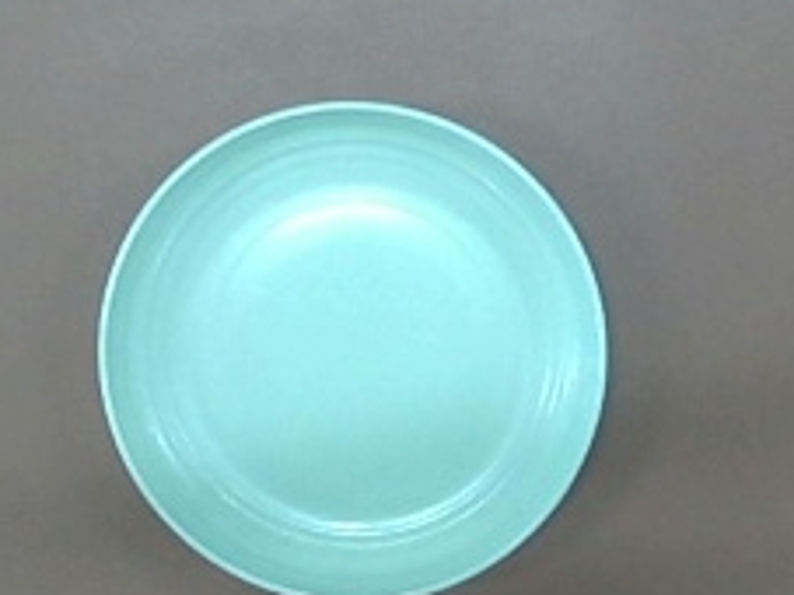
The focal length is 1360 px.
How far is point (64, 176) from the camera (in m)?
0.545
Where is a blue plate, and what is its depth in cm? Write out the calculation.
Location: (351, 327)
Endpoints: (99, 353), (603, 353)
Size in pixels = 603 - 99 = 504 px
Physical size: about 19.7 cm
Distance = focal length * physical size / size in pixels = 1360 * 19.7 / 504 = 53.2 cm
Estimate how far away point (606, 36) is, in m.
0.536
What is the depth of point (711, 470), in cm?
55.9
